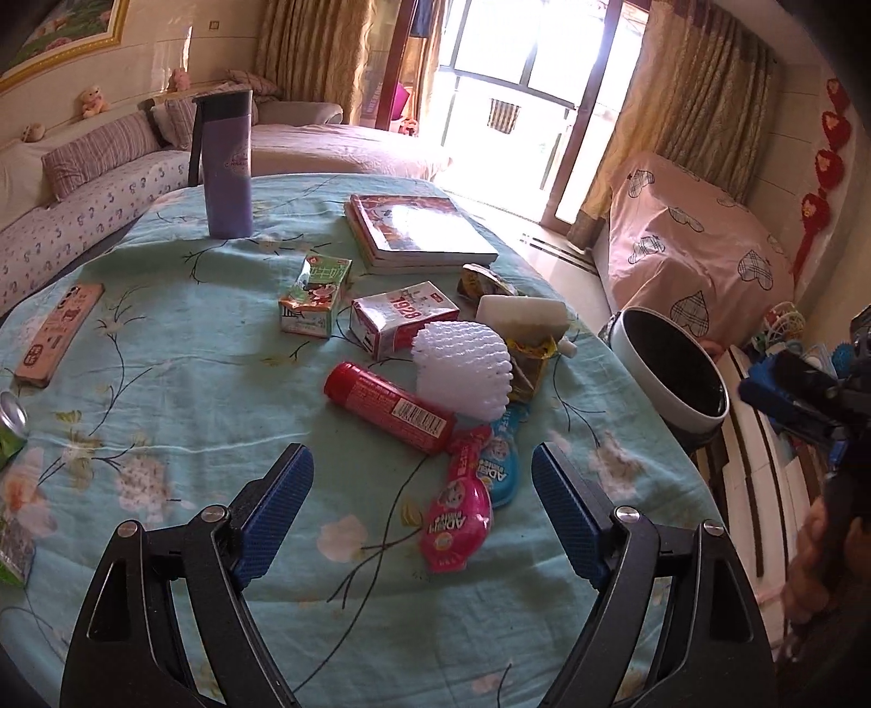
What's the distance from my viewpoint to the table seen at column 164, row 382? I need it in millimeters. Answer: about 212 millimeters
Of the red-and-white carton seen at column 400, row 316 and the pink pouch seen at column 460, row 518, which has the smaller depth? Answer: the pink pouch
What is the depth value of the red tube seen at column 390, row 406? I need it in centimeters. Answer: about 21.4 centimeters
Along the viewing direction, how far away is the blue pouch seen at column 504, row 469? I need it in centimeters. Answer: about 20.9 centimeters
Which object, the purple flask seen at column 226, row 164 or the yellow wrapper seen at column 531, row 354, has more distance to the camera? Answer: the purple flask
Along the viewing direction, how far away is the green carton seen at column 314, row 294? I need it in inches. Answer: about 10.8 inches
